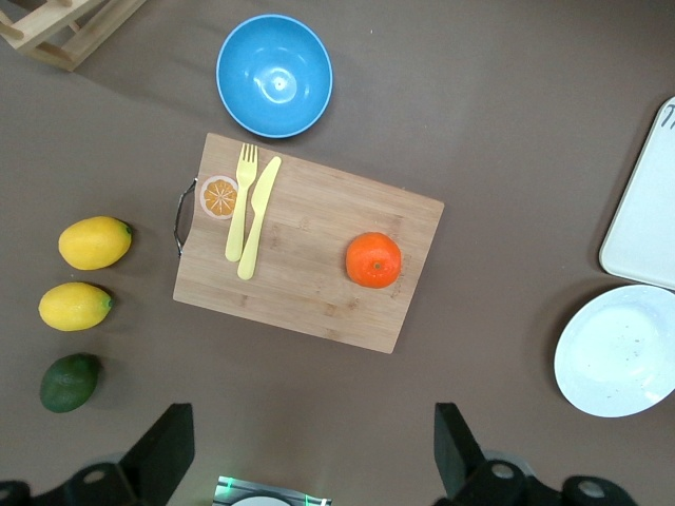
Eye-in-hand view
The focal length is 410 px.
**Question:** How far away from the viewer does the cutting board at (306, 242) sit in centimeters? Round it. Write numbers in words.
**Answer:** fifty-six centimetres

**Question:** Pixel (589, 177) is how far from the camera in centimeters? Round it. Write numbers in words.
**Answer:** fifty-eight centimetres

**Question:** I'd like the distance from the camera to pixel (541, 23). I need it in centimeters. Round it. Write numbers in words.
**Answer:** fifty-three centimetres

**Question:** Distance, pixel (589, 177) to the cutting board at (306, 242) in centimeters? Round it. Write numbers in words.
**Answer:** forty-one centimetres

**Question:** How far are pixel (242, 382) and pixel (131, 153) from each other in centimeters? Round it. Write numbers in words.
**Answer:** thirty-six centimetres

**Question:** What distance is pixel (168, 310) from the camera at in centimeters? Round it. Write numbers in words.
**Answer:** fifty-nine centimetres

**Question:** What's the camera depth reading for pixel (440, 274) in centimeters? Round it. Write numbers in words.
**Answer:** sixty centimetres

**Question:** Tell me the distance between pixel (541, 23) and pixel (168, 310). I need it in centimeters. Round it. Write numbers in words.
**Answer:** sixty-four centimetres

